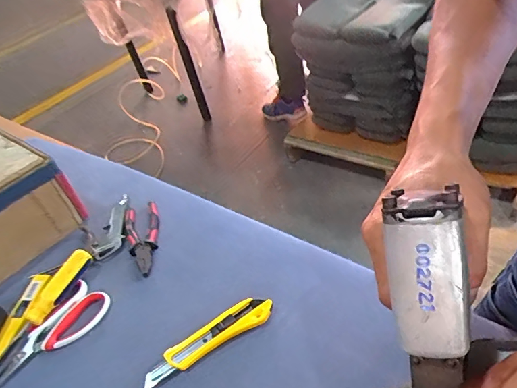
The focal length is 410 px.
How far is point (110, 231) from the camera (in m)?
0.653
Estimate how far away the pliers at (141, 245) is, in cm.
63.2
